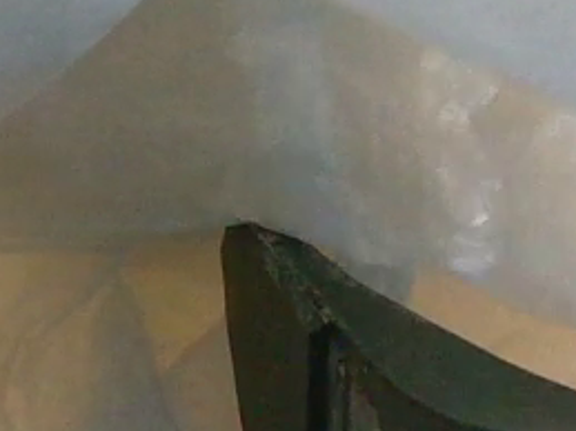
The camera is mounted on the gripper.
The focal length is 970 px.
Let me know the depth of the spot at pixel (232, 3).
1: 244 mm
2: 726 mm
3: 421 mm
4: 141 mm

4

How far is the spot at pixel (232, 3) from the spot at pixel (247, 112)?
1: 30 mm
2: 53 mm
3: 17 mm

3

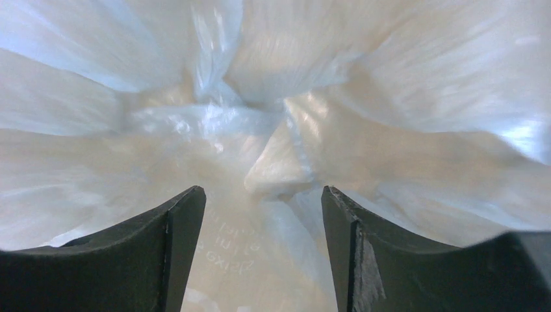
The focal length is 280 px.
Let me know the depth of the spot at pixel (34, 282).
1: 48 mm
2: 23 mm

1

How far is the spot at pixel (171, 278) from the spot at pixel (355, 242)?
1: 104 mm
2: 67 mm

2

